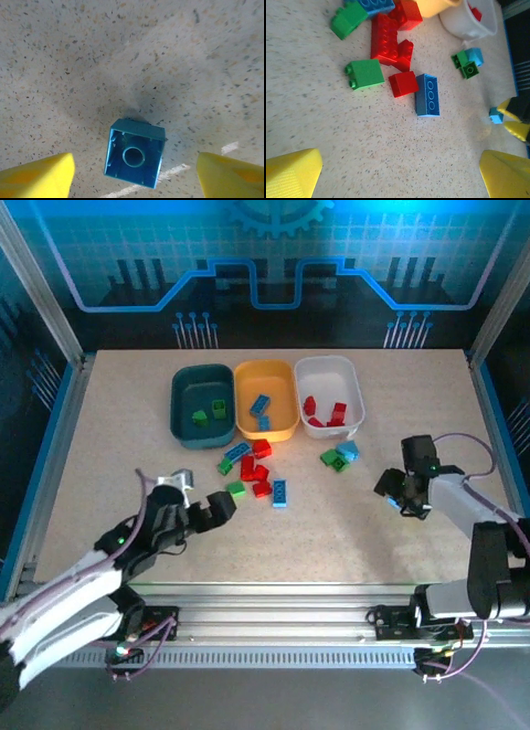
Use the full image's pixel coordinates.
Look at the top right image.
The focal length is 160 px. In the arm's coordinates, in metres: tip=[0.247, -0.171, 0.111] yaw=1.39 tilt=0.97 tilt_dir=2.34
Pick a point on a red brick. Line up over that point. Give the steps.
Red brick: pixel (403, 83)
Spot straight below the gripper: (338, 150)
Error right in the picture ≈ 0.075 m
Error up in the picture ≈ 0.088 m
Picture right, in the arm's axes = (cos(yaw), sin(yaw)) = (cos(1.39), sin(1.39)) = (0.180, 0.984)
Picture up, in the arm's axes = (-sin(yaw), cos(yaw)) = (-0.984, 0.180)
Move = error right × picture right + error up × picture up = 0.075 × (0.180, 0.984) + 0.088 × (-0.984, 0.180) = (-0.073, 0.090) m
Target = tip + move = (0.247, -0.171) + (-0.073, 0.090) = (0.174, -0.081) m
Length of the move = √((-0.073)² + 0.090²) = 0.116 m
Lined up to begin with (within 0.02 m)? 0.116 ≥ 0.02, so no
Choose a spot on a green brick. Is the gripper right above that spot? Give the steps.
Green brick: pixel (364, 73)
Spot straight below the gripper: (338, 150)
Error right in the picture ≈ 0.016 m
Error up in the picture ≈ 0.086 m
Picture right, in the arm's axes = (cos(yaw), sin(yaw)) = (cos(1.39), sin(1.39)) = (0.180, 0.984)
Picture up, in the arm's axes = (-sin(yaw), cos(yaw)) = (-0.984, 0.180)
Move = error right × picture right + error up × picture up = 0.016 × (0.180, 0.984) + 0.086 × (-0.984, 0.180) = (-0.082, 0.031) m
Target = tip + move = (0.247, -0.171) + (-0.082, 0.031) = (0.165, -0.140) m
Length of the move = √((-0.082)² + 0.031²) = 0.088 m
Lined up (within 0.02 m)? 0.088 ≥ 0.02, so no
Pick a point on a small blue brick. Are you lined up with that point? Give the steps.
Small blue brick: pixel (495, 115)
Spot straight below the gripper: (338, 150)
Error right in the picture ≈ 0.386 m
Error up in the picture ≈ 0.076 m
Picture right, in the arm's axes = (cos(yaw), sin(yaw)) = (cos(1.39), sin(1.39)) = (0.180, 0.984)
Picture up, in the arm's axes = (-sin(yaw), cos(yaw)) = (-0.984, 0.180)
Move = error right × picture right + error up × picture up = 0.386 × (0.180, 0.984) + 0.076 × (-0.984, 0.180) = (-0.005, 0.394) m
Target = tip + move = (0.247, -0.171) + (-0.005, 0.394) = (0.242, 0.223) m
Length of the move = √((-0.005)² + 0.394²) = 0.394 m
Lined up (within 0.02 m)? 0.394 ≥ 0.02, so no
